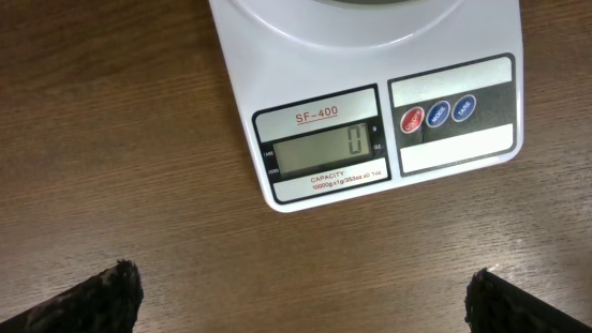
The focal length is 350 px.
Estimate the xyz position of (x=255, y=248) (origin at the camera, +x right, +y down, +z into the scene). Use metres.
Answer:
(-0.026, 0.053, 0.226)

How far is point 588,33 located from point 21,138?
34.0 cm

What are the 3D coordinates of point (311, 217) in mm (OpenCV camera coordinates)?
(10, 33, 221)

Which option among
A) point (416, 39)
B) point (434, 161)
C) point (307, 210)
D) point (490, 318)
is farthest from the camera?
point (307, 210)

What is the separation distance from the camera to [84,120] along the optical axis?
0.690 ft

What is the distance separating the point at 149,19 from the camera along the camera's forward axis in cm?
19.7

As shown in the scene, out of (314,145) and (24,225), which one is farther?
(24,225)

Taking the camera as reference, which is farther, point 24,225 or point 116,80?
point 24,225

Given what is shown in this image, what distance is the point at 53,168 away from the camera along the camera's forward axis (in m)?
0.217

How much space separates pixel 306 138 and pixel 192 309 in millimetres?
142

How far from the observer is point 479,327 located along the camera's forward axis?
92 millimetres

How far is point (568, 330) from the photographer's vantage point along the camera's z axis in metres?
0.062

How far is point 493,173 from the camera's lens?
0.212 metres

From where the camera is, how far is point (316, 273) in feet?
0.751

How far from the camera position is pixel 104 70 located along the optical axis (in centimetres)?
20.4

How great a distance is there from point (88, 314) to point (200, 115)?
0.148m

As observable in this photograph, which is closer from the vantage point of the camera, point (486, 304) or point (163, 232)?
point (486, 304)

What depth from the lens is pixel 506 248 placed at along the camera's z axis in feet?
0.731

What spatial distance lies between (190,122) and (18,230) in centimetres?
13.2

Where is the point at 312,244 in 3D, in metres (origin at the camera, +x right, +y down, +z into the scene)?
(0.011, 0.050, 0.225)

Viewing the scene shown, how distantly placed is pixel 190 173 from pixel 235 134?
3.7 centimetres

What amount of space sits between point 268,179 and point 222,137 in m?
0.040

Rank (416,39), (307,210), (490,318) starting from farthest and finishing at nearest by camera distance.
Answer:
(307,210) > (416,39) > (490,318)
